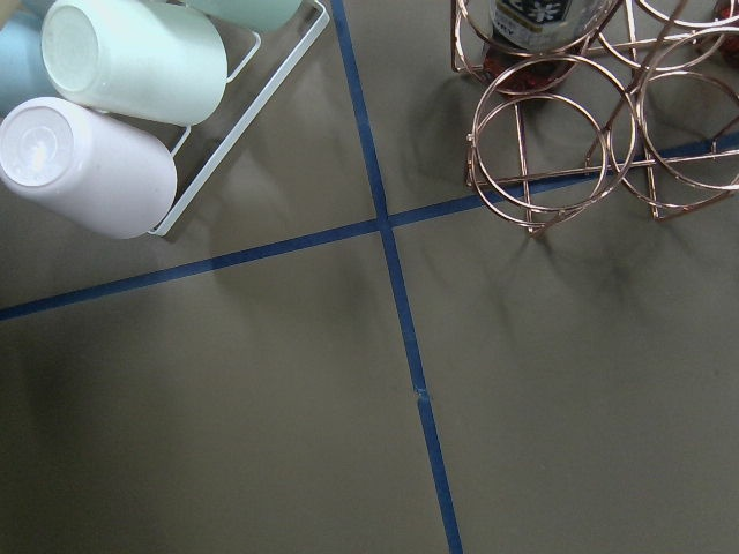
From where this photo was taken, how far away is the point at <517, 456>?
Answer: 39.5 centimetres
Estimate the distance between the camera and the point at <249, 222>.
Answer: 43.5 centimetres
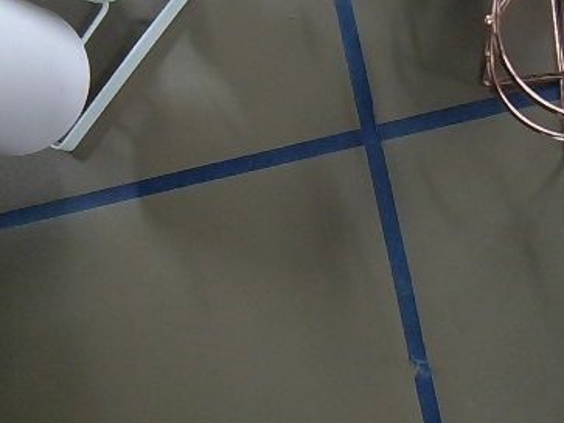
From where this photo was taken, how far away is the point at <176, 369>?
Answer: 43.5 centimetres
Estimate the distance between the camera and the point at <362, 145>.
Answer: 41.2 centimetres
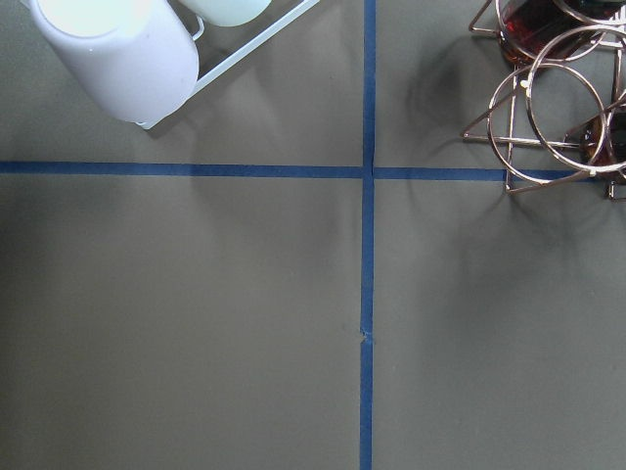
From where this photo was taken, how far away is the point at <422, 172>?
Answer: 37.7 centimetres
Estimate the distance between the camera and the point at <85, 356>.
Answer: 36.8 centimetres
